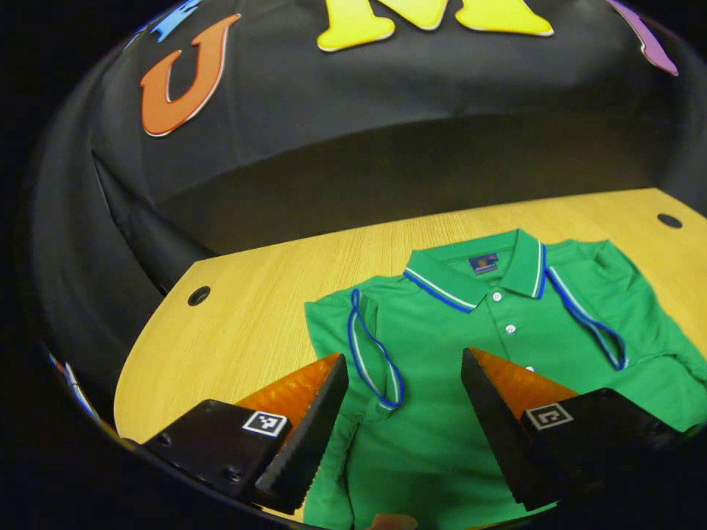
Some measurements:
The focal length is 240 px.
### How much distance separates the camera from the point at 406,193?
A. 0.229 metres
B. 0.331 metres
B

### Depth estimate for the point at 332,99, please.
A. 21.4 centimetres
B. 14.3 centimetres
A

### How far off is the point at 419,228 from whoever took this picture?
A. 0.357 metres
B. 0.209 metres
A

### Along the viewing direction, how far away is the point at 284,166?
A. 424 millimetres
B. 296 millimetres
B

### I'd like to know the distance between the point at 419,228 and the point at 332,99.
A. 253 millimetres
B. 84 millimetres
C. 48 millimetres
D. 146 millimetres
A

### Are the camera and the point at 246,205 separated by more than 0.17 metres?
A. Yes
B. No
A

